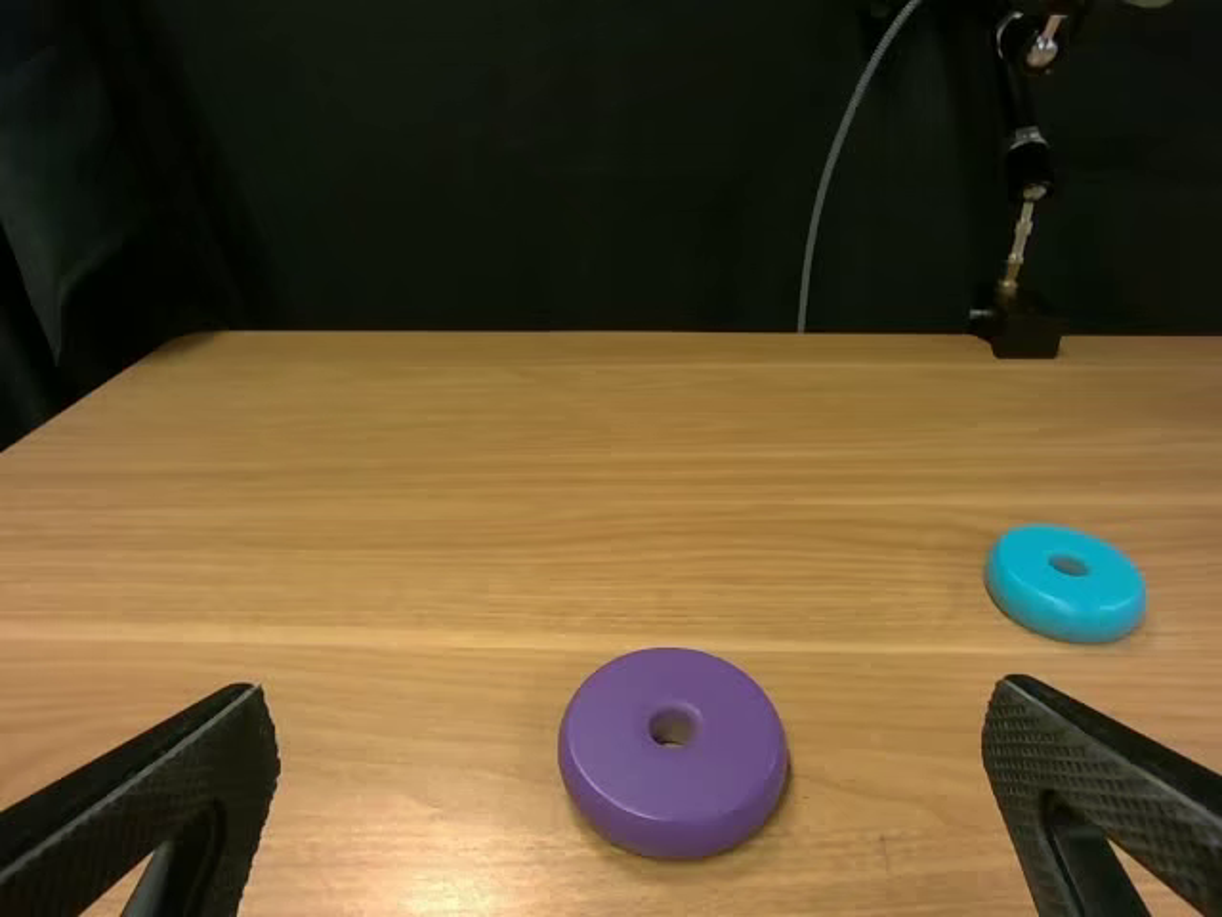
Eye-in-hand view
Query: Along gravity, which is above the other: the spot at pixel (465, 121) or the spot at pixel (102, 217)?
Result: the spot at pixel (465, 121)
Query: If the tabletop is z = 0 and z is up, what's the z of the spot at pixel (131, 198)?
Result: 11.3 cm
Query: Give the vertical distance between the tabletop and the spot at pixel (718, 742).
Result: 1.9 cm
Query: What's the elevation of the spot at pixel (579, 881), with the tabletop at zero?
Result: 0.0 cm
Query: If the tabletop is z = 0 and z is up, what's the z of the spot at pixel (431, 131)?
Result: 14.5 cm
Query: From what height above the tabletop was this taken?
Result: 22.5 cm
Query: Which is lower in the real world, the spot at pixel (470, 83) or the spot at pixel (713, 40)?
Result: the spot at pixel (470, 83)
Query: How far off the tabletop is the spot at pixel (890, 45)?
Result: 20.5 cm
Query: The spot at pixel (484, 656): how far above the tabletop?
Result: 0.0 cm
